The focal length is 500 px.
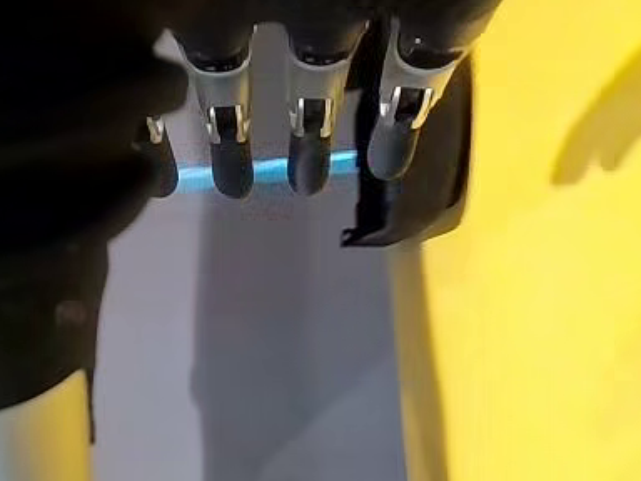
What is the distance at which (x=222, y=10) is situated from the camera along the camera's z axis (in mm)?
82

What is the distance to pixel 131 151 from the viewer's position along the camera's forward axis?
0.216 feet

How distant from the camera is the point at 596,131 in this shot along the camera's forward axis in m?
0.236

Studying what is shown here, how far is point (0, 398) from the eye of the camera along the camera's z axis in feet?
0.228

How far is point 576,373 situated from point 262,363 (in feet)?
2.248

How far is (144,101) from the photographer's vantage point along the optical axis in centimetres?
6.3

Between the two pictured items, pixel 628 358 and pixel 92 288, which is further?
pixel 628 358

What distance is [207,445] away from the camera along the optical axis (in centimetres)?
86.0

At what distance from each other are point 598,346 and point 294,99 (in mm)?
185

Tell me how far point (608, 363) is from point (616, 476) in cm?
5.1

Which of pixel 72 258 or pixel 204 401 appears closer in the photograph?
pixel 72 258

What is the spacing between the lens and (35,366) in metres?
0.070

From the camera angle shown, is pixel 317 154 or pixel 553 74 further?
pixel 553 74

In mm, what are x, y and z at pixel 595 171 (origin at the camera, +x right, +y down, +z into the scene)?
(122, -30, 238)

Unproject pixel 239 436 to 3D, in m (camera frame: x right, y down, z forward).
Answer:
(-0.143, 0.345, 0.860)

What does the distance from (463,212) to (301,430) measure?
590 millimetres

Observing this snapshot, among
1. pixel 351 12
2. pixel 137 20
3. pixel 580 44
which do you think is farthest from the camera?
pixel 580 44

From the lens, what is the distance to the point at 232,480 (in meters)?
0.845

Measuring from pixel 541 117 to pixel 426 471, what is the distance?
14.64 inches

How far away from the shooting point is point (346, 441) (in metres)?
0.849

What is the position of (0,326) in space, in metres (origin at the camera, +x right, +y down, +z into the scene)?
(-0.042, 0.011, 0.062)

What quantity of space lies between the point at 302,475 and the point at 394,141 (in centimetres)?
80.5

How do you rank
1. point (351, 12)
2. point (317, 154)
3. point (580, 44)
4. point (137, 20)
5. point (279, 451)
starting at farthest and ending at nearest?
point (279, 451), point (580, 44), point (317, 154), point (351, 12), point (137, 20)
